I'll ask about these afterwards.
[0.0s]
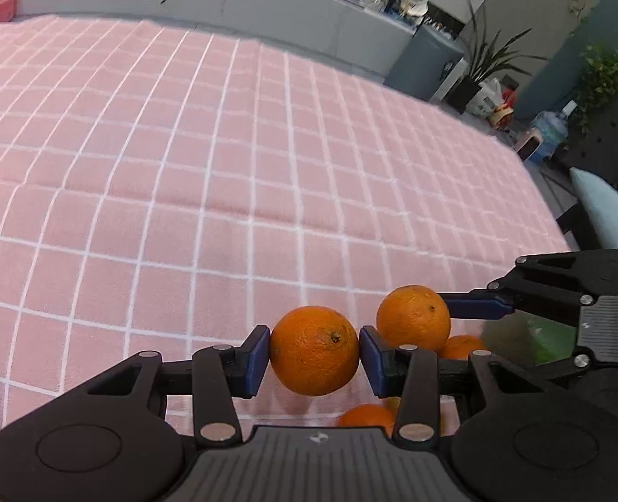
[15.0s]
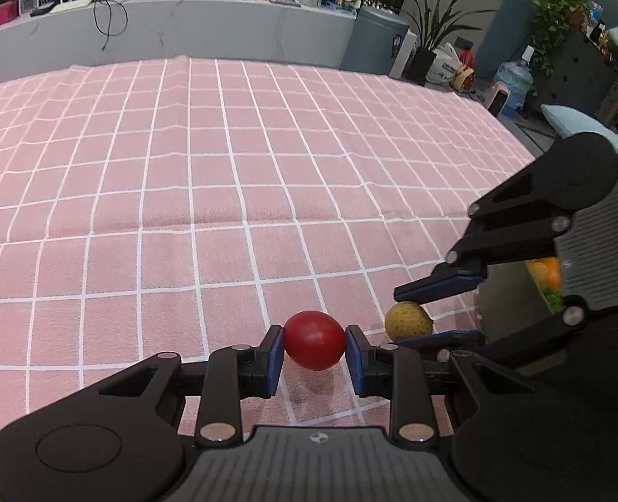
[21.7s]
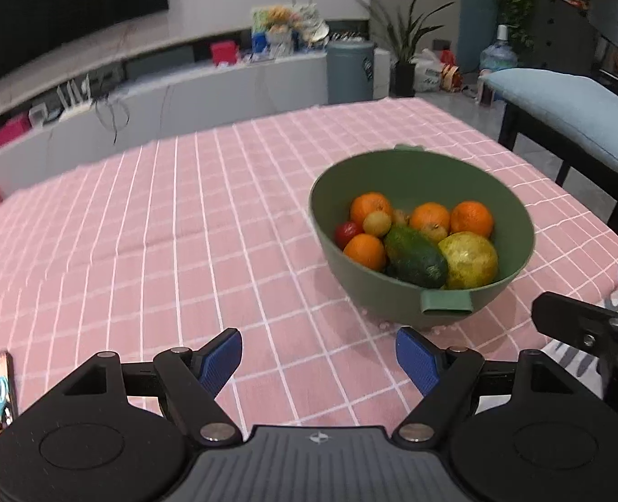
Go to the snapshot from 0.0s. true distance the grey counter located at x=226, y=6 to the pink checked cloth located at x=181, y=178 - 56.4 in
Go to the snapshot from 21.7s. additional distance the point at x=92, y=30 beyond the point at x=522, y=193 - 30.7 in
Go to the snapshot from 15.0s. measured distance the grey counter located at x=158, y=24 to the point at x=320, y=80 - 48.2 in
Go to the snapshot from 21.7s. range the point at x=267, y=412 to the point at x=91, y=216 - 15.6 in
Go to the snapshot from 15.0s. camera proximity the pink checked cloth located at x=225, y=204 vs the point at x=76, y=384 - The point at x=76, y=384
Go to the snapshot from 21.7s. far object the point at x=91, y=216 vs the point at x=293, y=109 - The point at x=293, y=109
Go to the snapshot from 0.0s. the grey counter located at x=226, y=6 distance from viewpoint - 47.1 in
